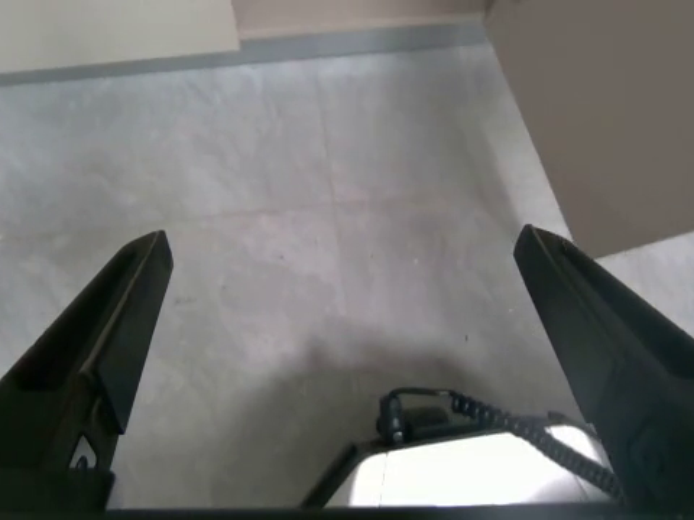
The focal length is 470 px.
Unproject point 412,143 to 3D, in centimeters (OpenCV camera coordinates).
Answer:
(10.7, -19.3, 79.9)

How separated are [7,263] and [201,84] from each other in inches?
16.32

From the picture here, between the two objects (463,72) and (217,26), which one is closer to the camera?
(217,26)

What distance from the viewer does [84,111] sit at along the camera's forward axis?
73.7 centimetres

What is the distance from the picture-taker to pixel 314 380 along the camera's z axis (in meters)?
0.71

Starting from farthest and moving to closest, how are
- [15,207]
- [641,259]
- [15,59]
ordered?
[641,259], [15,207], [15,59]

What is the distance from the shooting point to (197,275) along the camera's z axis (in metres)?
0.72

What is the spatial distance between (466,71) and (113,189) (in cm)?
61.8

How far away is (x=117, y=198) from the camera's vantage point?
28.68 inches

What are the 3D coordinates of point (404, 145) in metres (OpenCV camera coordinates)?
(0.092, -0.191, 0.796)

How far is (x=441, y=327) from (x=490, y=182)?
10.01 inches

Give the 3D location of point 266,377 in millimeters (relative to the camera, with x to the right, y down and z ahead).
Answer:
(-122, 177, 706)

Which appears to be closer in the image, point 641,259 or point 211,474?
point 211,474

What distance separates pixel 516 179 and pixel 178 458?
2.263ft

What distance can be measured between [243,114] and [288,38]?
162 millimetres

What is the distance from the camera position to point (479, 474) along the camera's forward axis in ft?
1.58

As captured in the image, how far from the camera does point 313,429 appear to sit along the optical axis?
699 millimetres

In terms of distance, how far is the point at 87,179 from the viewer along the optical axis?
0.73 m

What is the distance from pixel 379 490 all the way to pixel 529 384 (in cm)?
38.0

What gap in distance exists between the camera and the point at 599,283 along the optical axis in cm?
10.8

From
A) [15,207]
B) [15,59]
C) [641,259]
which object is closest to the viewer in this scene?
[15,59]

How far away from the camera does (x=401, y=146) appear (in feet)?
2.61
